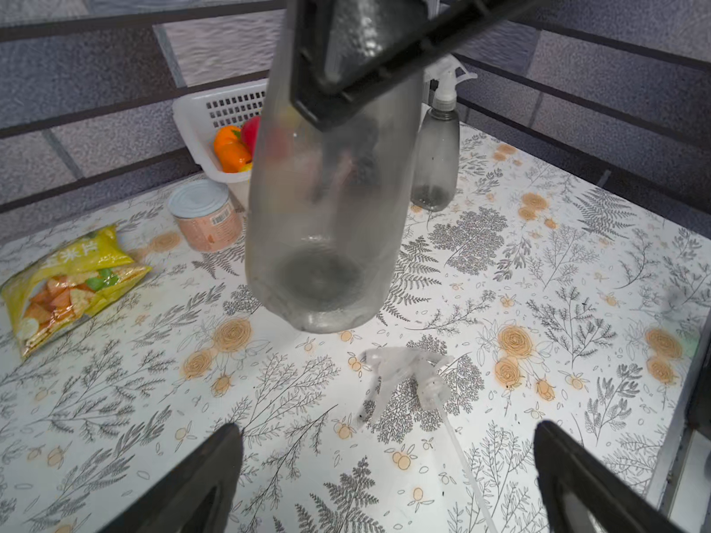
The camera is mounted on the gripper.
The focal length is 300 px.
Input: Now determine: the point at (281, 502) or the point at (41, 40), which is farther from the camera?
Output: the point at (41, 40)
